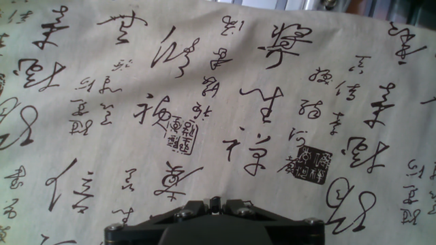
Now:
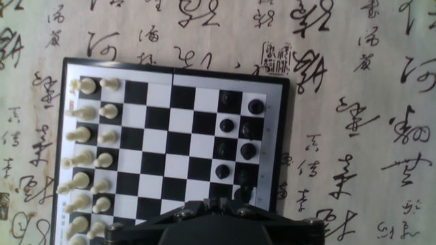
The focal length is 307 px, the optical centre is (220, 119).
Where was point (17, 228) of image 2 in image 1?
out of view
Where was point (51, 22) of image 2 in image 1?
[1, 215]
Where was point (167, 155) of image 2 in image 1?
out of view
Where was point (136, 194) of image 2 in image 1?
out of view
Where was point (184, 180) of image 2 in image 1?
out of view
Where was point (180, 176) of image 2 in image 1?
out of view
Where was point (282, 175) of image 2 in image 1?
out of view
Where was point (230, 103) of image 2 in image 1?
out of view
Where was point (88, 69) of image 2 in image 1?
out of view
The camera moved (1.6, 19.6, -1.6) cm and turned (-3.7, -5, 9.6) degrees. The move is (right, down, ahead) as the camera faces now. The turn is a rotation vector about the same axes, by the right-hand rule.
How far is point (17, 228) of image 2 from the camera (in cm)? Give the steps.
Same point in image 1: out of view, so can't triangulate
Depth by eye ≈ 32.8 cm
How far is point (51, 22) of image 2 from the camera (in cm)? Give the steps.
Same point in image 1: (1, 215)
Lens distortion: small
Without the rotation = (1, 215) rotated by (3.7, 5, -9.6) degrees = (59, 220)
Disparity in y = 220 - 22 = 198 px
Pixels from centre = 220 - 119 = 101 px
Depth = (focal length · move down - pixels from centre · move ahead) / disparity = (307 · 19.6 - 101 · (-1.6)) / 198 = (6017.2 - (-161.6)) / 198 = 6178.8 / 198 = 31.2 cm
